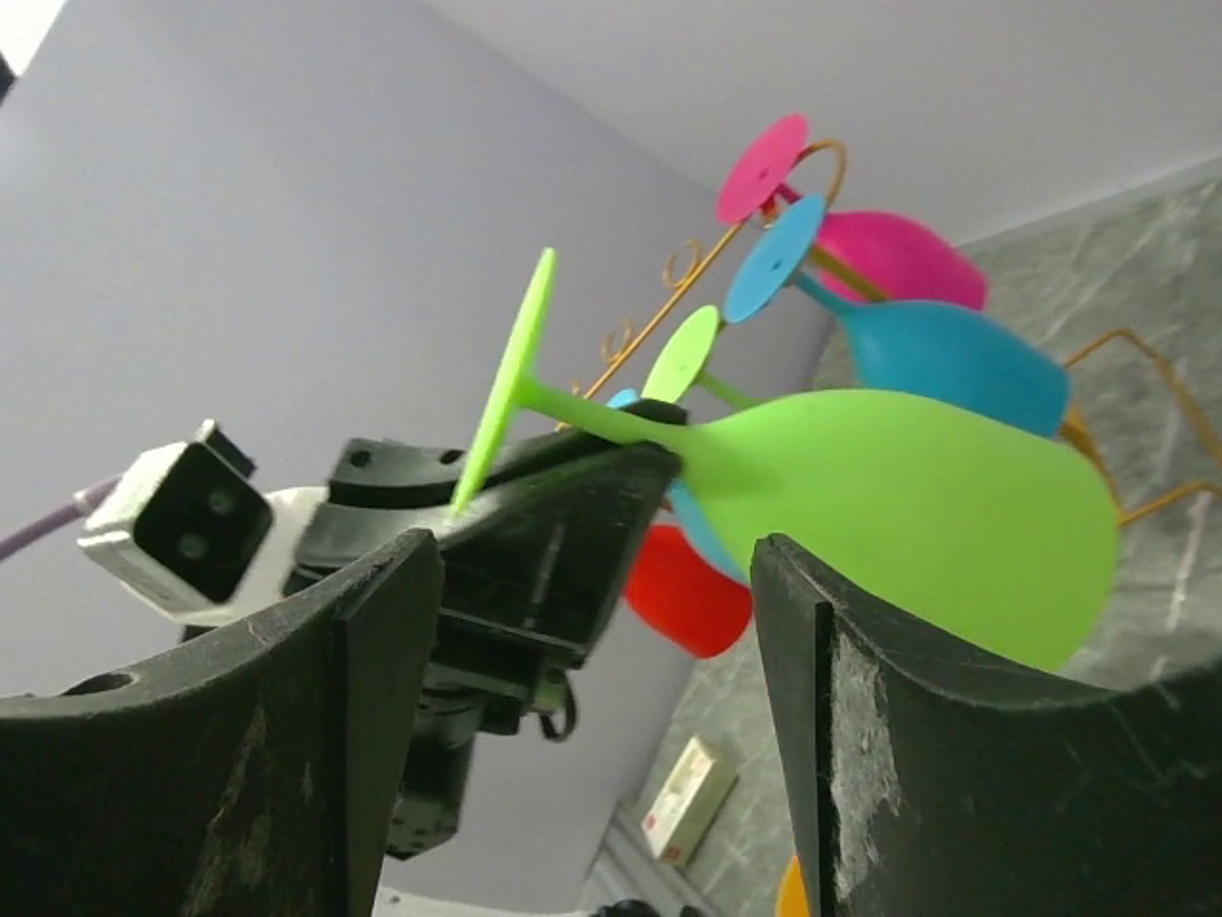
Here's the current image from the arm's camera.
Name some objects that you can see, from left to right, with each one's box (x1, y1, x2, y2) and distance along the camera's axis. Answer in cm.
1. small beige box: [642, 737, 737, 867], 72.7 cm
2. pink plastic wine glass: [718, 115, 989, 311], 45.5 cm
3. blue plastic wine glass: [724, 197, 1071, 437], 37.5 cm

